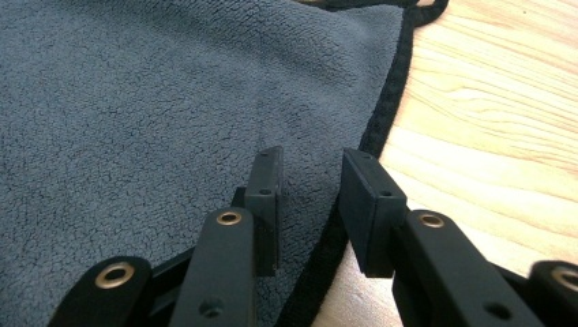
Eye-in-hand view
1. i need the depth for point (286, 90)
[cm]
12.8 cm
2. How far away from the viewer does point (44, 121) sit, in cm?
10.3 cm
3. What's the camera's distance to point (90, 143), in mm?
100 mm
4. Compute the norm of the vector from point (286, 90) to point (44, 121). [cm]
9.0 cm
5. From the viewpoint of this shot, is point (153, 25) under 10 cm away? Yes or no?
No
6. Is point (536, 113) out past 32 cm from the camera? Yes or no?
No
